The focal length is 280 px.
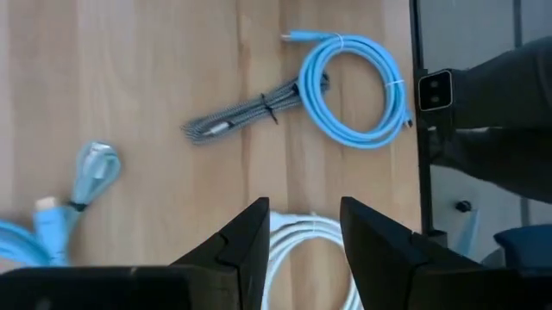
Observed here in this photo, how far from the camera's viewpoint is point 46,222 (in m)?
0.209

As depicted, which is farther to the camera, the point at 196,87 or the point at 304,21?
the point at 304,21

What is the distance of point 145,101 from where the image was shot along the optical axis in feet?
0.844

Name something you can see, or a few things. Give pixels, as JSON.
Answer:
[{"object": "grey braided USB cable", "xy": [250, 115]}, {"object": "blue cable coil", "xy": [354, 90]}]

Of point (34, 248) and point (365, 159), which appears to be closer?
point (34, 248)

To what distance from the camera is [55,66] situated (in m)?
0.235

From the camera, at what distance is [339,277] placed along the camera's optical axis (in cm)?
31.8

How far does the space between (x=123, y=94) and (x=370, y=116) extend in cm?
26.7

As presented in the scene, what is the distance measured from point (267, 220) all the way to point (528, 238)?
1.139 metres

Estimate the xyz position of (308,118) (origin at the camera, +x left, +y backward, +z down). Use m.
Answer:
(-0.034, -0.312, -0.044)

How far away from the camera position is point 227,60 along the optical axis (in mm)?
284

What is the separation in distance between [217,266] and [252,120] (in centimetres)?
24.0

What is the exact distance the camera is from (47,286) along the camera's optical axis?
36mm

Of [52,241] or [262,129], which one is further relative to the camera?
[262,129]

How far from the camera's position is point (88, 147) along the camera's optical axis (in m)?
0.230

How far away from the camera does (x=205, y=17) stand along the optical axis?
279 mm

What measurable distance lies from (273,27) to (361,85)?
12.4cm

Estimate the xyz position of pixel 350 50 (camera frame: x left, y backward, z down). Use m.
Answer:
(-0.081, -0.313, -0.121)
